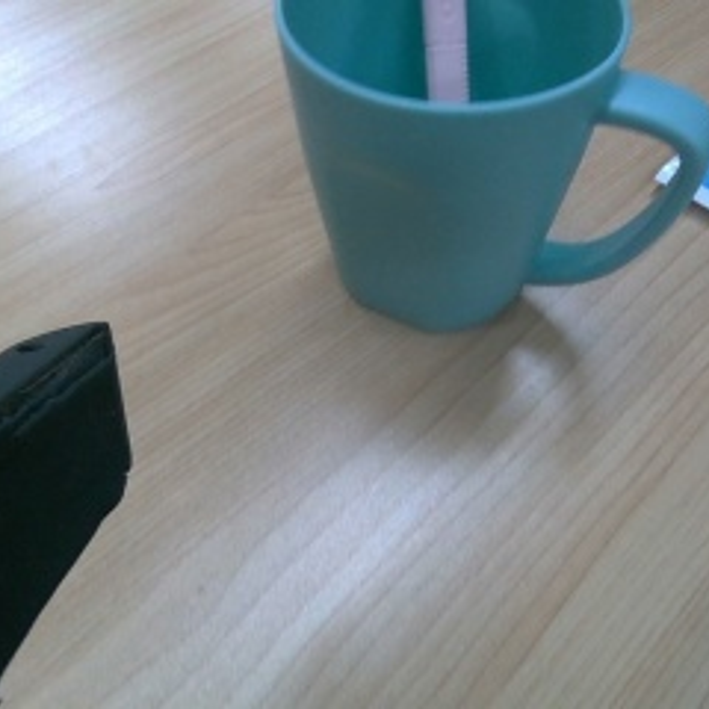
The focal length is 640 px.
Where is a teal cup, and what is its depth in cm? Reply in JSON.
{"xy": [438, 175], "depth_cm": 15.5}
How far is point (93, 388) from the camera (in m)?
0.075
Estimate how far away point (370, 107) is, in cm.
14.2
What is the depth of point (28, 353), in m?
0.073
